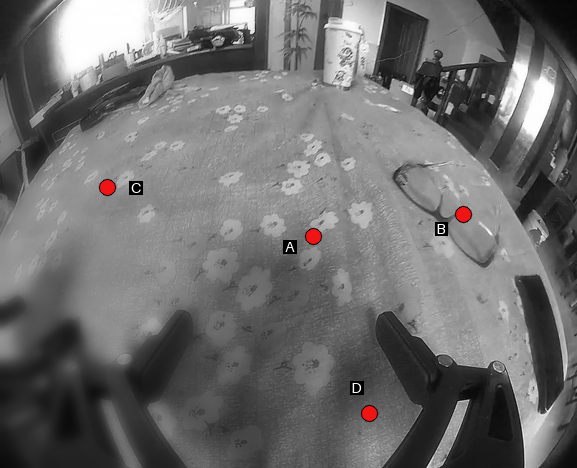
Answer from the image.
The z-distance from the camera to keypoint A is fifteen centimetres.
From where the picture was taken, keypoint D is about nine centimetres away.
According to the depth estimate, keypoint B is eighteen centimetres from the camera.
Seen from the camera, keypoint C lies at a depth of eighteen centimetres.
